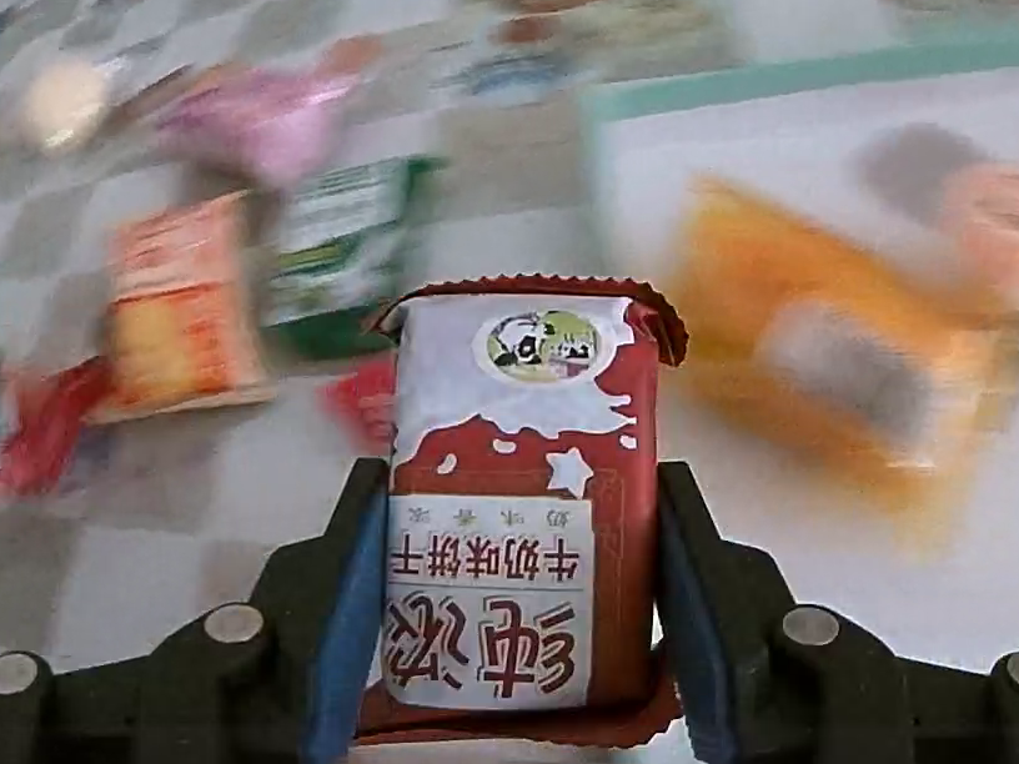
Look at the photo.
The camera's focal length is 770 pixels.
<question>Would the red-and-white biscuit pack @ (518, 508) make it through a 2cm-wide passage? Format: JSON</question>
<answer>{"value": false}</answer>
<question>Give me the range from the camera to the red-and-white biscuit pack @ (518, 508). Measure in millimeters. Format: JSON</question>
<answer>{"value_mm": 106}</answer>
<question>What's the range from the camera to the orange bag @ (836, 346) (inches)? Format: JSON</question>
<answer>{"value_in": 6.7}</answer>
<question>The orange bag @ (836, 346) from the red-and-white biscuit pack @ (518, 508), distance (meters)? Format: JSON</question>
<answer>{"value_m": 0.101}</answer>
